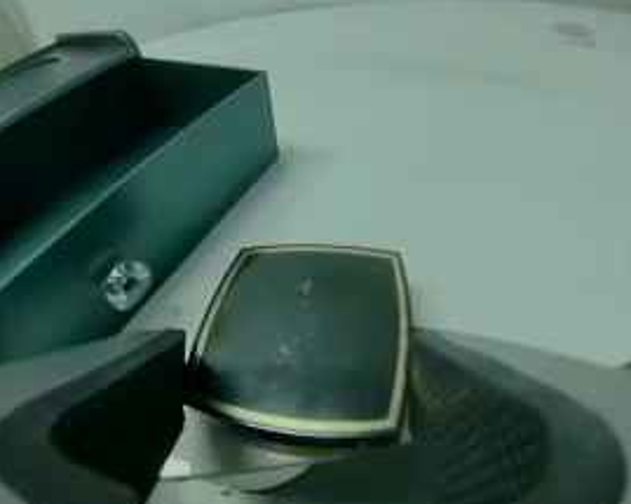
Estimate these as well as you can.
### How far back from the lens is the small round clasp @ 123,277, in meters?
0.125 meters

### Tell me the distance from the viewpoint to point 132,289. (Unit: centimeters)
12.4 centimeters

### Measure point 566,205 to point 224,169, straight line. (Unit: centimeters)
17.3 centimeters

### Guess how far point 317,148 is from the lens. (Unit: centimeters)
21.1 centimeters

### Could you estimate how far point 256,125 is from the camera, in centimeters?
17.8 centimeters

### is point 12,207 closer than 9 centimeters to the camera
no

